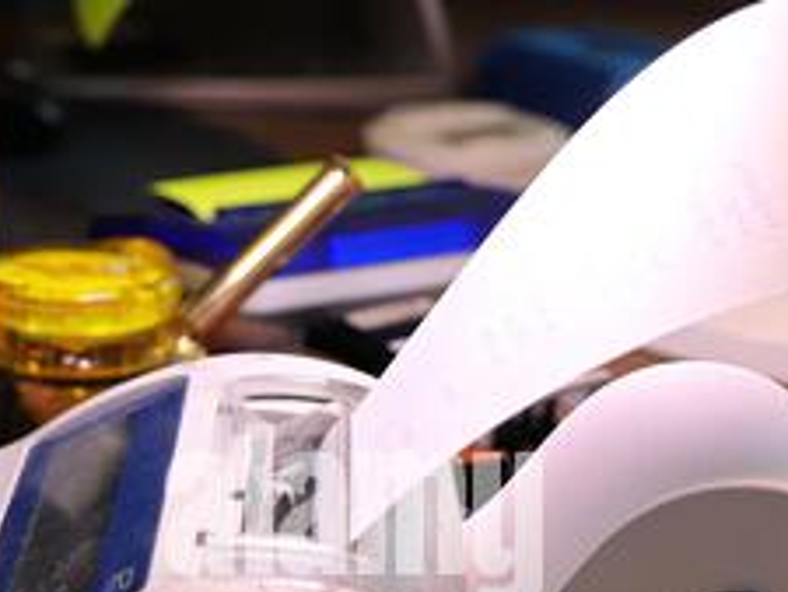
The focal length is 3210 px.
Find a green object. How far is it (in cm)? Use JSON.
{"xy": [271, 187], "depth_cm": 89.9}
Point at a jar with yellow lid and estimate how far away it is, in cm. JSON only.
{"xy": [75, 320], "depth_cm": 78.4}
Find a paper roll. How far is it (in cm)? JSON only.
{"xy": [695, 579], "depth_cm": 63.1}
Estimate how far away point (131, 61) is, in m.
1.168
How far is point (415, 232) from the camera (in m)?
0.892
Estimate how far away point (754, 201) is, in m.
0.637
